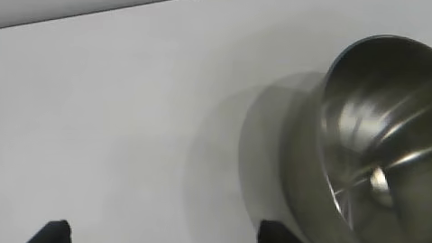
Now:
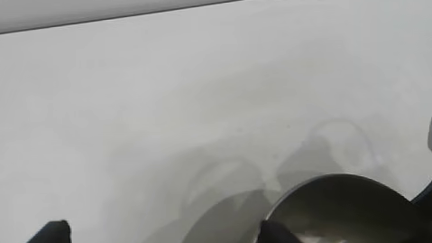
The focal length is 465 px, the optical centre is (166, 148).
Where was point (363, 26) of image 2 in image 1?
[369, 10]
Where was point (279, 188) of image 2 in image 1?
hidden
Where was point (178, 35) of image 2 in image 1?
[181, 25]
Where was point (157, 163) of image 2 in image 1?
[165, 156]
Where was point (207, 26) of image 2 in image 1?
[211, 14]
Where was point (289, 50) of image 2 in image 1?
[295, 36]
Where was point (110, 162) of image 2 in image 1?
[117, 156]
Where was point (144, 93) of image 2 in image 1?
[149, 85]
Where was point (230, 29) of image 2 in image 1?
[234, 17]
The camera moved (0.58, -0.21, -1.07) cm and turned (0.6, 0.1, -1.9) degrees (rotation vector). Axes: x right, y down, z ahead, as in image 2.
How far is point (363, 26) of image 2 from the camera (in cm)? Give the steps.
In image 1: (369, 10)
Lens distortion: small
Without the rotation = (369, 10) rotated by (-0.6, -0.1, 1.9) degrees = (372, 22)
Parallax in x = 372 - 363 = 9 px, too small to triangulate
Estimated depth ≈ 56.4 cm
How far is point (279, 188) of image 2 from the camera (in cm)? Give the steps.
In image 1: hidden, so can't triangulate
Estimated depth ≈ 44.4 cm
